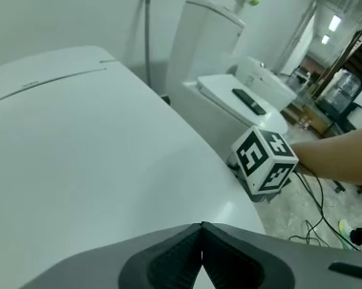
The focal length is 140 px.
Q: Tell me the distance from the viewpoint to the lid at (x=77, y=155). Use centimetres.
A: 16.0 cm
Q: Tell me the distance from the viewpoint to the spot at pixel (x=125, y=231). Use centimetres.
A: 12.6 cm
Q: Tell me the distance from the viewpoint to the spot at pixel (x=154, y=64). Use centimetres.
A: 83.9 cm
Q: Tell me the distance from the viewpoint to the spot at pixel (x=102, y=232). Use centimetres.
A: 11.9 cm
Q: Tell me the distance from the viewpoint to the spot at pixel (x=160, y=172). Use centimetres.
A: 18.1 cm
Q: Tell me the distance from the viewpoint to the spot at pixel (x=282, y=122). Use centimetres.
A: 57.7 cm
